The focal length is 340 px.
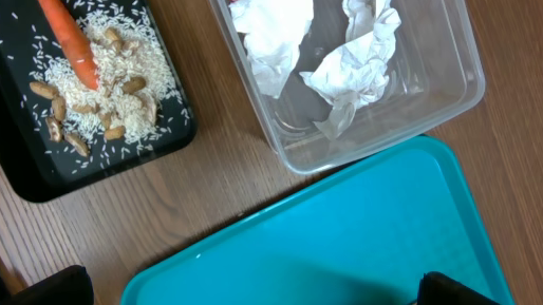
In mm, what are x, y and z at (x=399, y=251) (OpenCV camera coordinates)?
(153, 119, 411)

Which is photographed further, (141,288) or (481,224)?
(481,224)

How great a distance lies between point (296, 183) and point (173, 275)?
173 mm

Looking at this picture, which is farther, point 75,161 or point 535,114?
point 535,114

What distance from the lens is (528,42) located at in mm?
413

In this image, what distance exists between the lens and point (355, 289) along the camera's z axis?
40.7 centimetres

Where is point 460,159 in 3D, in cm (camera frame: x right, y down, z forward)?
(22.3, 0.9, 41.3)

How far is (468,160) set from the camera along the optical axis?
0.41 meters

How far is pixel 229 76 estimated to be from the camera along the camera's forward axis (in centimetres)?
36.8

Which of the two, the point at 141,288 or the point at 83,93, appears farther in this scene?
the point at 141,288

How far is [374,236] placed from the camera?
405 mm

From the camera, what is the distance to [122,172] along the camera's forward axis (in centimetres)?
35.7

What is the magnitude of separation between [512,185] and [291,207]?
276mm

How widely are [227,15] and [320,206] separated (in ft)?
0.74

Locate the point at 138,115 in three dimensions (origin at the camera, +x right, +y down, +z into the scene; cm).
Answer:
(-13.5, -3.7, 34.4)

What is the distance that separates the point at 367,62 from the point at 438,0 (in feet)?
0.26

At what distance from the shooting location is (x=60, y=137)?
1.113 ft

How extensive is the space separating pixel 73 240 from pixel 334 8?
14.67 inches

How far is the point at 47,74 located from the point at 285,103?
0.25 m

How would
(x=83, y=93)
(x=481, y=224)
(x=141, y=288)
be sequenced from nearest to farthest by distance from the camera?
(x=83, y=93)
(x=141, y=288)
(x=481, y=224)

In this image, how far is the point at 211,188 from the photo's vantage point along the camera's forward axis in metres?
0.37

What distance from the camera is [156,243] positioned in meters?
0.37

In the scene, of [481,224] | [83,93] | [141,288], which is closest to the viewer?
[83,93]
